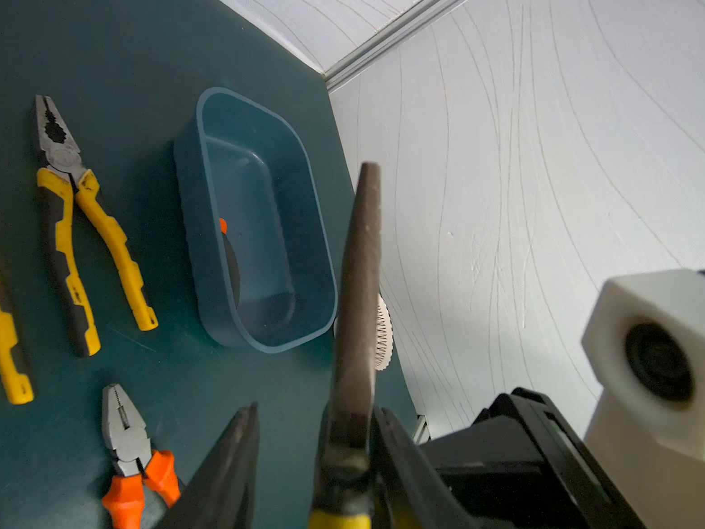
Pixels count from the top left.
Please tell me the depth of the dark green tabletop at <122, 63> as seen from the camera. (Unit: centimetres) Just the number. 25.6
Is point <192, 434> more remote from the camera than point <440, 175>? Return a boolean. False
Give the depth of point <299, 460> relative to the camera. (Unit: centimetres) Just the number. 34.5
